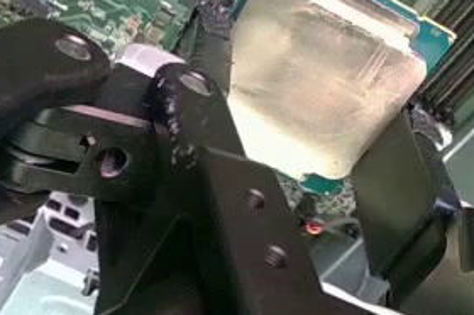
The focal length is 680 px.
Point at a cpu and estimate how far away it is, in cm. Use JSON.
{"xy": [324, 66], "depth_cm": 14.4}
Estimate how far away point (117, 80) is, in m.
0.114
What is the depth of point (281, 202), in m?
0.089
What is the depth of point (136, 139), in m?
0.106
